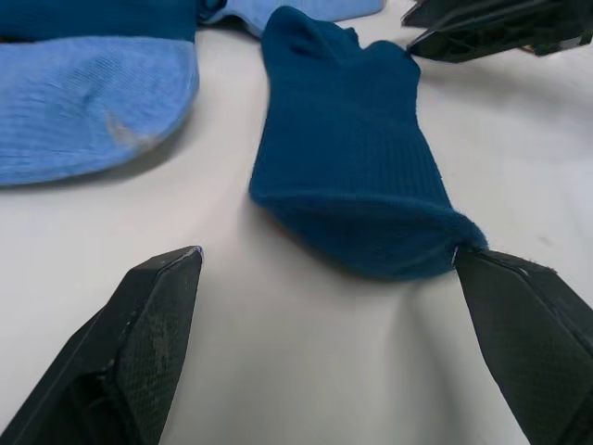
Seen from the camera, which is farther off, the point at (346, 39) or the point at (208, 216)? Answer: The point at (346, 39).
How far into the scene is the point at (426, 158), counting from the camera? No need to be exact. Answer: 15cm.
Which of the two, the point at (349, 91) or the point at (479, 342), is further from the camera? Answer: The point at (349, 91).
Depth reading at the point at (132, 138)? No need to be exact. Answer: 12cm.
the depth at the point at (266, 75)? No need to be exact. Answer: 19cm.
